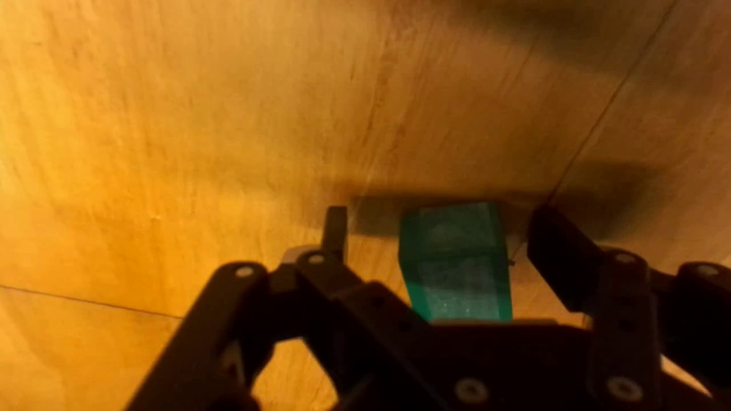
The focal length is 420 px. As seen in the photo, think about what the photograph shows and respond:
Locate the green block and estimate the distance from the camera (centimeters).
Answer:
(460, 263), 14.4 centimeters

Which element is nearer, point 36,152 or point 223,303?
point 223,303

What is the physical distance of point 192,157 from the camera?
6.73 inches

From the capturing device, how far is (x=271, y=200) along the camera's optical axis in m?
0.18

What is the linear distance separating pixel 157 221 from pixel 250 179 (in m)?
0.06

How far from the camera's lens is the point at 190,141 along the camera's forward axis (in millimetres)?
166

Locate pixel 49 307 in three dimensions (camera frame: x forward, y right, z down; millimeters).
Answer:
(245, -186, 59)

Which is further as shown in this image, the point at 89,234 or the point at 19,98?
the point at 89,234

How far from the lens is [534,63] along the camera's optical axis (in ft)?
0.44

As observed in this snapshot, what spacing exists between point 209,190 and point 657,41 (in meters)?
0.17

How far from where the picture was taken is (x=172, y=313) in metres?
0.23

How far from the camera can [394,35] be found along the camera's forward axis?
0.439 feet

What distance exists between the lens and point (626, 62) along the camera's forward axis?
5.17 inches

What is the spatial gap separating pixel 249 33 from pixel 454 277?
0.354ft

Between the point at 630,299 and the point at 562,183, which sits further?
the point at 562,183

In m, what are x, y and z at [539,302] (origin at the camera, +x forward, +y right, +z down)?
(0.198, 0.081, 0.045)

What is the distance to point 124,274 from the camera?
8.62 inches

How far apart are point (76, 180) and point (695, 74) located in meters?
0.24
